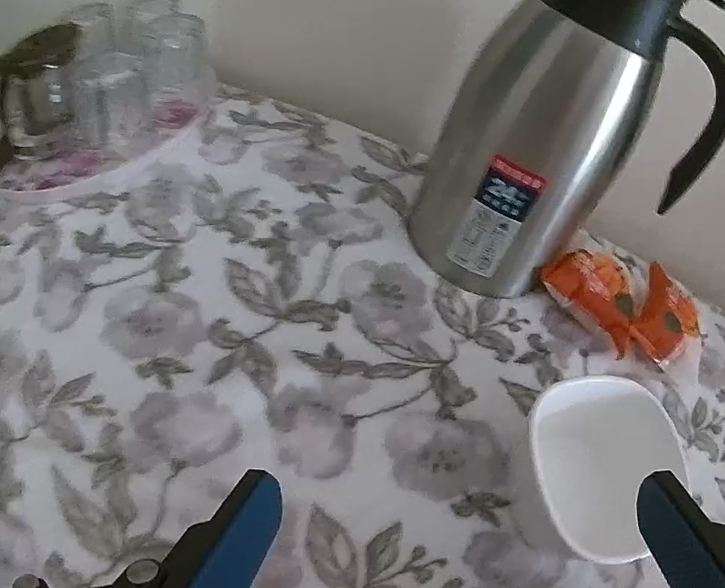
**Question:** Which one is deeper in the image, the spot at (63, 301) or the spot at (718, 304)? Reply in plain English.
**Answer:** I'd go with the spot at (718, 304).

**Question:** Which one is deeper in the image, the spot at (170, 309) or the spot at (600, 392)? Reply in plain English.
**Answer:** I'd go with the spot at (170, 309).

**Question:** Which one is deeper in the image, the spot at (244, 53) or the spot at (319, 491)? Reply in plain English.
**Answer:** I'd go with the spot at (244, 53).

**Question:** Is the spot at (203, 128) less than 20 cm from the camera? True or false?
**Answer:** false

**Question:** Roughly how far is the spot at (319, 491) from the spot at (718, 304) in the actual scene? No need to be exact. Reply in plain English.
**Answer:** The distance is about 50 cm.

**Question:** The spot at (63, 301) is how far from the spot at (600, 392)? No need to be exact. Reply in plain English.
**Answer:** That's roughly 36 cm.

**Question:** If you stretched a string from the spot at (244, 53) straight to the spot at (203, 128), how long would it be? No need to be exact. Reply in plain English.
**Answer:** roughly 11 cm

